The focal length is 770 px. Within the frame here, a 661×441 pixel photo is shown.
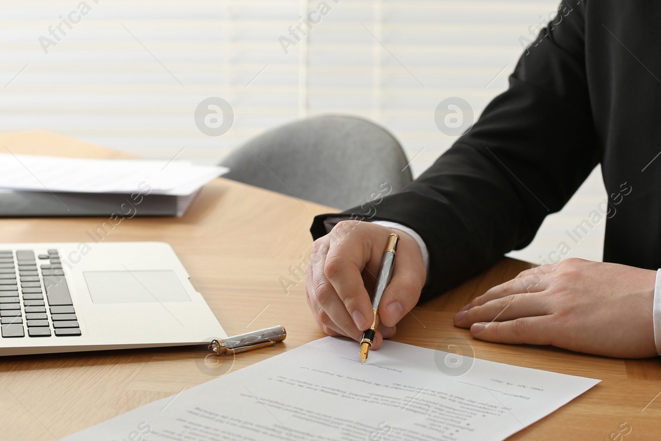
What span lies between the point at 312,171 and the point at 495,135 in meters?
0.69

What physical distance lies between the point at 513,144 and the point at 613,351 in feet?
1.63

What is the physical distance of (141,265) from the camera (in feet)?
3.56

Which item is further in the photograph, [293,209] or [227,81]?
[227,81]

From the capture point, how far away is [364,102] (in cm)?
279

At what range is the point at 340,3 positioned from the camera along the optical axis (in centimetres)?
272

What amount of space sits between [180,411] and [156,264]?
0.45 meters

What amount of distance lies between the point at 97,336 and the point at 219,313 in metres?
0.16

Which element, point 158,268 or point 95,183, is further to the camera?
point 95,183

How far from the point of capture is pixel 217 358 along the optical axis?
0.81 metres

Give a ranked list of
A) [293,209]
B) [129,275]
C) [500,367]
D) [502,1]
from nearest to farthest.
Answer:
[500,367] → [129,275] → [293,209] → [502,1]

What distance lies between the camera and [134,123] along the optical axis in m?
2.84

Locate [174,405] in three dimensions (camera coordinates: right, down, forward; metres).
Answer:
(-0.14, 0.16, 0.68)

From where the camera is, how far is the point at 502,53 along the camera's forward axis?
2.72 metres

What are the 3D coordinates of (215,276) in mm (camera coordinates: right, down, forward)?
(-161, 79, 1083)

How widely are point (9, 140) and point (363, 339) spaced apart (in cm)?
157

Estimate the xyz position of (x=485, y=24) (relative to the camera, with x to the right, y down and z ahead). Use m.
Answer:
(0.54, -0.68, 2.70)

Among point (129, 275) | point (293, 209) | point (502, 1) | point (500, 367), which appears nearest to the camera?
point (500, 367)

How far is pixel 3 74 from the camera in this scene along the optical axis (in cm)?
283

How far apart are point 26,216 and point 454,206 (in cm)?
80

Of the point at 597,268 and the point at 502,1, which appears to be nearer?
the point at 597,268

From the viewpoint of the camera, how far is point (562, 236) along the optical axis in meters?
2.82

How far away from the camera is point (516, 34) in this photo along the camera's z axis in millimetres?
2703
